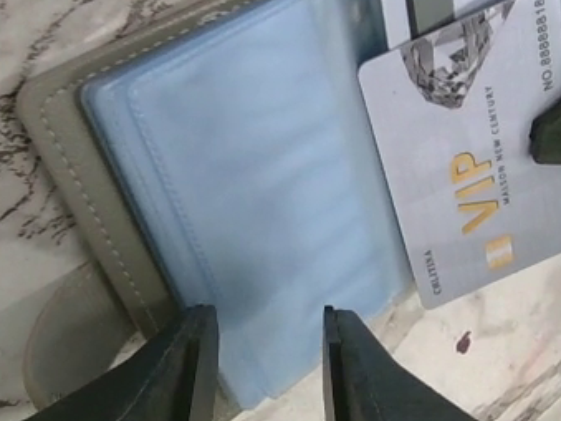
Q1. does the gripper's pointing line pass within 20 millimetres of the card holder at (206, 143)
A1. No

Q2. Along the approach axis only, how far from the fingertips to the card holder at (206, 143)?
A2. About 21 millimetres

